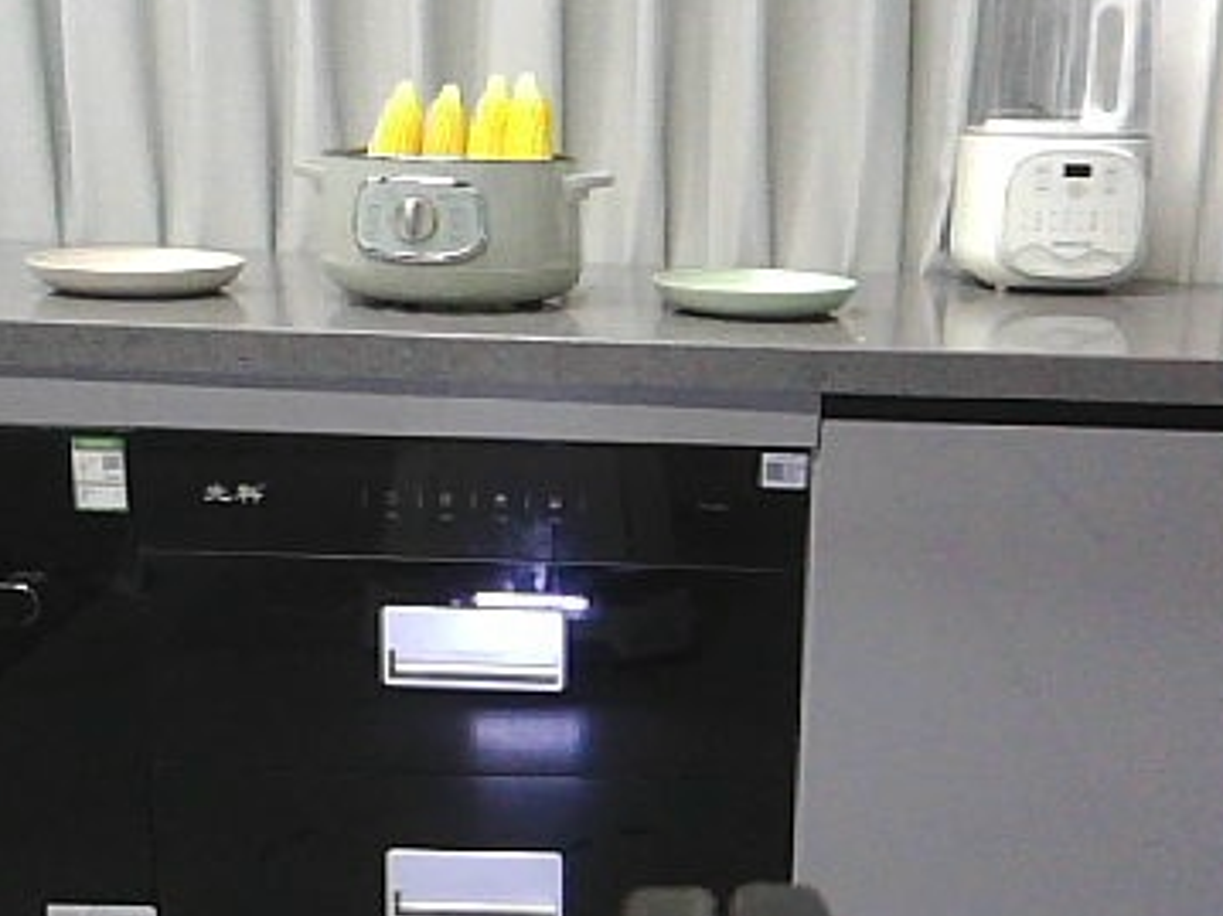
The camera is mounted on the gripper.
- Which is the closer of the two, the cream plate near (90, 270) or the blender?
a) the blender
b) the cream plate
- b
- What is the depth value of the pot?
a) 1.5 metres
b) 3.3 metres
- a
